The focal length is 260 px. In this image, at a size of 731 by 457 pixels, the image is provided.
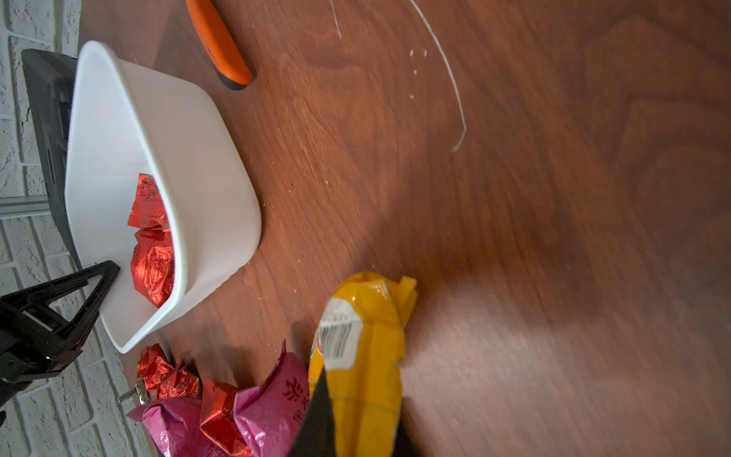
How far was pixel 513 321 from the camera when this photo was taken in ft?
0.34

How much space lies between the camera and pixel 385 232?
0.13 meters

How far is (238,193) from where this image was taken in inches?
6.67

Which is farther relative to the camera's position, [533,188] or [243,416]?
[243,416]

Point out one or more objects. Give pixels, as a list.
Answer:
- yellow bag (364,356)
- white label (336,336)

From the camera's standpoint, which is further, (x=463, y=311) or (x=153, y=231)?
(x=153, y=231)

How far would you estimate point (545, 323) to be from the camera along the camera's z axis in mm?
99

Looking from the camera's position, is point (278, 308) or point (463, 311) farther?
point (278, 308)

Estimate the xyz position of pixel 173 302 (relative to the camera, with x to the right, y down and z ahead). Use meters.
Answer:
(-0.107, 0.043, 0.152)

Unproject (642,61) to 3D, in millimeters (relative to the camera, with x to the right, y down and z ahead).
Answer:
(84, -44, 74)

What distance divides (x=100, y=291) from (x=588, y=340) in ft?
1.29

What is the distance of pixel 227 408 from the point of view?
0.700 feet

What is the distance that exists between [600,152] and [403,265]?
0.08 metres

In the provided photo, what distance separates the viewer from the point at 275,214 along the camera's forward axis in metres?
0.18

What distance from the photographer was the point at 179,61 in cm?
21.9

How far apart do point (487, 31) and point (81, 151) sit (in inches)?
12.53

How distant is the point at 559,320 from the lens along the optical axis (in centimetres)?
9.6

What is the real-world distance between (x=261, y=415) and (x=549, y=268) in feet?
0.50
